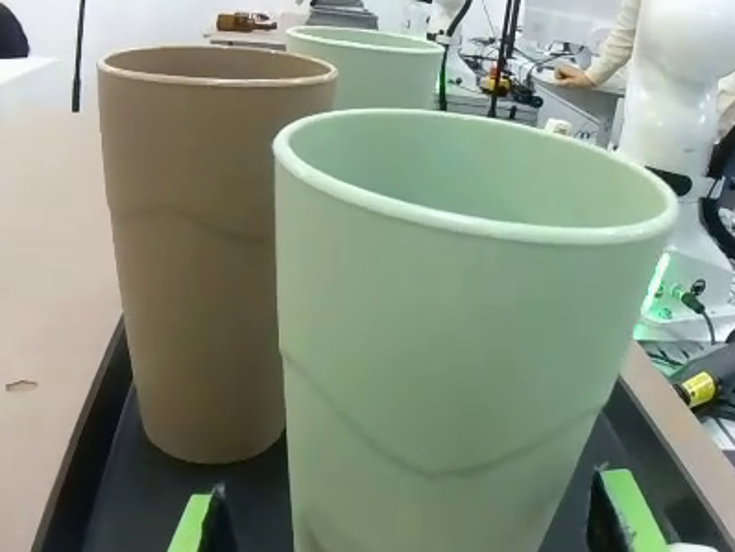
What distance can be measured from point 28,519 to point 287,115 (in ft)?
0.594

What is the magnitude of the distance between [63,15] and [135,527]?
2634mm

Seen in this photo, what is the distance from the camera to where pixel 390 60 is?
0.318 metres

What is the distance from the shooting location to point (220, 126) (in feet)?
0.652

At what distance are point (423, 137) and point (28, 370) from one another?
0.814ft

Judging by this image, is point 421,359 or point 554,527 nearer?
point 421,359

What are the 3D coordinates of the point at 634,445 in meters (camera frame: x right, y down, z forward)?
(0.127, 0.082, 0.296)

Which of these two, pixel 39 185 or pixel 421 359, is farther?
pixel 39 185

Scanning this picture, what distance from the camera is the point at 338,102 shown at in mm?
327

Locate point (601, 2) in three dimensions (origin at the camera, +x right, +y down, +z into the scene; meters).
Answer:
(0.785, -0.937, 2.061)

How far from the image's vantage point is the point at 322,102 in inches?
8.50

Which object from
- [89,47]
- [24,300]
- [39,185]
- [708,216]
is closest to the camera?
[24,300]

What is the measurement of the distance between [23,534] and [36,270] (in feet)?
0.747

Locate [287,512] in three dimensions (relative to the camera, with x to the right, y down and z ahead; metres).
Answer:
(-0.032, 0.091, 0.248)

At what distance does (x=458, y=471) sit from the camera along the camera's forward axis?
0.412ft

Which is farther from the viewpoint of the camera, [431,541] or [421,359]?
[431,541]

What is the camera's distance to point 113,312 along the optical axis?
0.371m

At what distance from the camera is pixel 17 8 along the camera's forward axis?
2.219 metres

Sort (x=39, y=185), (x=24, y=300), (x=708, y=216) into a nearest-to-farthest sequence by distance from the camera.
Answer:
(x=24, y=300)
(x=39, y=185)
(x=708, y=216)

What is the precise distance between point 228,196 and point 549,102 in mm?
2147

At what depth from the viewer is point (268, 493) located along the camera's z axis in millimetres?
256

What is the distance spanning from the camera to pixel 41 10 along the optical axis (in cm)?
227.5

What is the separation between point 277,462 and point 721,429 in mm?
473
